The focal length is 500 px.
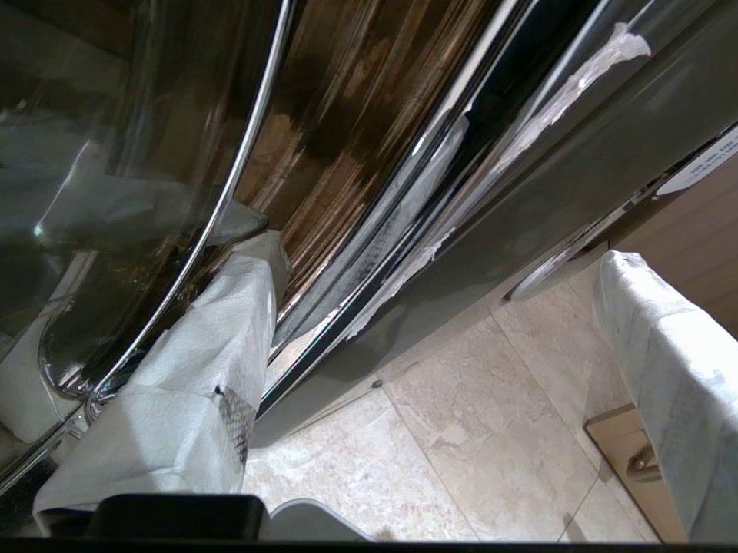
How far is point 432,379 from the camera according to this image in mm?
869

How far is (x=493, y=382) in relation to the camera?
0.94 m

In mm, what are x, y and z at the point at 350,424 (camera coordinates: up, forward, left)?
(-218, 735, 27)

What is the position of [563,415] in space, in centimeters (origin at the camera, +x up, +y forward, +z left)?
(-28.8, 100.3, -40.2)

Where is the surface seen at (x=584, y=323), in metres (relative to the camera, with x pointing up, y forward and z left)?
(-0.120, 1.238, -0.549)

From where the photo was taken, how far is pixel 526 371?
101.5 centimetres

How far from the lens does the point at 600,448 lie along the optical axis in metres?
0.98

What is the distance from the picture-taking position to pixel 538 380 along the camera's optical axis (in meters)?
1.02

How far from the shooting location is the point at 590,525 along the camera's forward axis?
2.906ft

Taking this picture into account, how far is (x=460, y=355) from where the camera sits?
93.4 centimetres

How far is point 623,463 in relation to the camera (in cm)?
93.3

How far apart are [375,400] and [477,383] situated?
0.24 metres

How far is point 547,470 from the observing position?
0.90 metres

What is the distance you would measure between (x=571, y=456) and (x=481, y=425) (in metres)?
0.23
